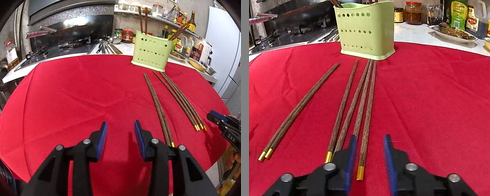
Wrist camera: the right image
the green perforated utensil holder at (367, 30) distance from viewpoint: 29.4 cm
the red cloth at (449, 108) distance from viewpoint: 19.5 cm
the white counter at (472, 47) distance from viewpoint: 42.3 cm
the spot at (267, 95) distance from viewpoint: 26.1 cm
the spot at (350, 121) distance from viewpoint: 19.1 cm
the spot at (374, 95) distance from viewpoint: 22.9 cm
